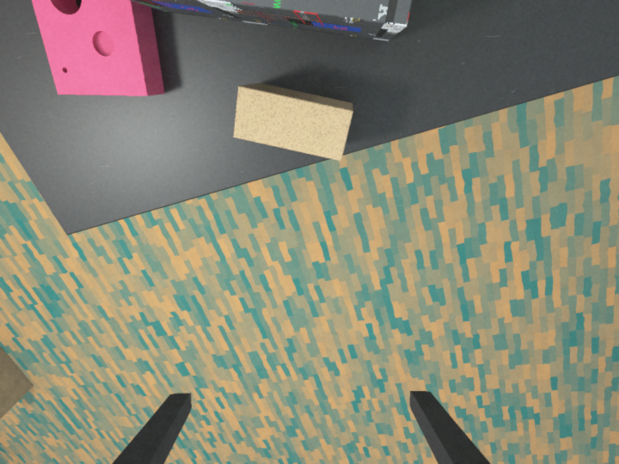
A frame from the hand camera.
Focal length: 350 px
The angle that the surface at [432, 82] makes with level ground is 0°.
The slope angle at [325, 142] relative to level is 0°.
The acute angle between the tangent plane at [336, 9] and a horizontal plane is 0°.
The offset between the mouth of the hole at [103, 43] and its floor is 6 mm.
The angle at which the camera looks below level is 64°.
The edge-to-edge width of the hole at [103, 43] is 23 mm.
